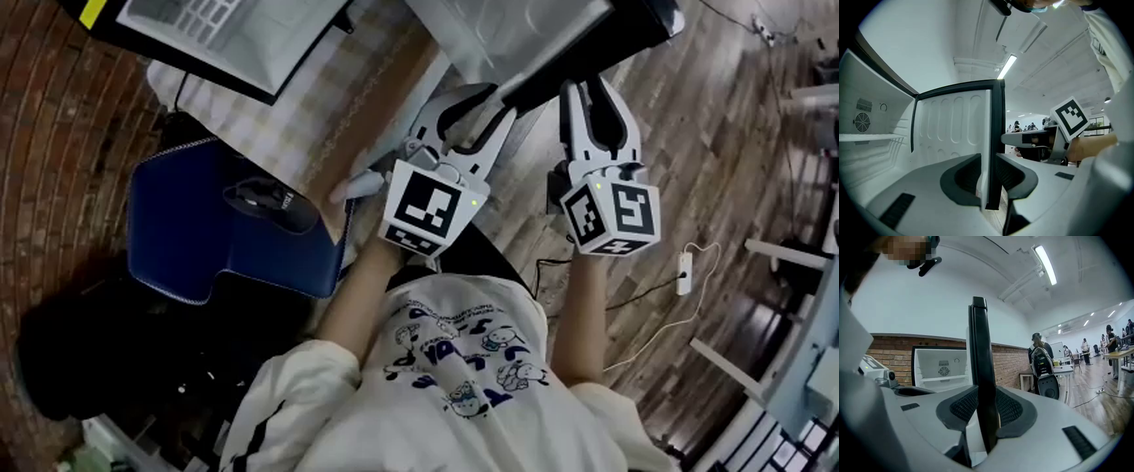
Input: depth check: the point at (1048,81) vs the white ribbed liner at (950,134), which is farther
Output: The more distant is the point at (1048,81).
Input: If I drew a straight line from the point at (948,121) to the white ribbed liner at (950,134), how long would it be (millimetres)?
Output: About 32 mm, straight-line.
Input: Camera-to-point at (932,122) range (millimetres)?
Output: Close to 162 mm.
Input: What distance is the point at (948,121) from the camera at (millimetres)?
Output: 158 mm.
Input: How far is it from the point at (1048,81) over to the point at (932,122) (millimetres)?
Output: It comes to 4083 mm.
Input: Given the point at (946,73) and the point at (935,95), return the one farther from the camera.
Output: The point at (946,73) is deeper.
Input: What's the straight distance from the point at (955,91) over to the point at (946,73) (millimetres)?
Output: Roughly 1633 mm in a straight line.
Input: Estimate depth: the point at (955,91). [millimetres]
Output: 168 mm from the camera.
